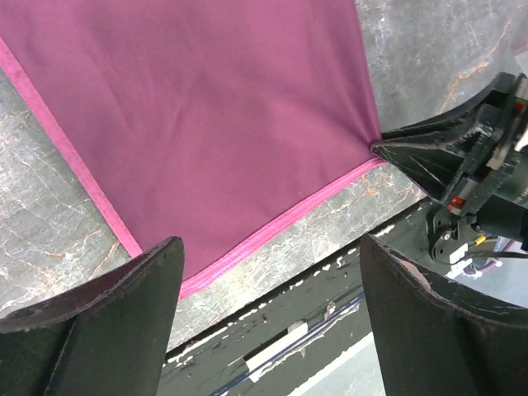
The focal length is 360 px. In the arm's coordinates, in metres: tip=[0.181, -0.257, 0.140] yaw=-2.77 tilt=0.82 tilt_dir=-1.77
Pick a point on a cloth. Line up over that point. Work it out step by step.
Cloth: pixel (200, 98)
Where the gripper would land: (181, 191)
Error right in the picture ≈ 0.016 m
Error up in the picture ≈ 0.066 m
Picture right, in the arm's axes = (cos(yaw), sin(yaw)) = (cos(-2.77), sin(-2.77)) = (-0.932, -0.363)
Picture up, in the arm's axes = (-sin(yaw), cos(yaw)) = (0.363, -0.932)
Move = error right * picture right + error up * picture up = 0.016 * (-0.932, -0.363) + 0.066 * (0.363, -0.932) = (0.009, -0.067) m
Target = tip + move = (0.181, -0.257) + (0.009, -0.067) = (0.190, -0.324) m
Length of the move = sqrt(0.009^2 + (-0.067)^2) = 0.068 m
Lined up already (within 0.02 m)? 0.068 >= 0.02, so no
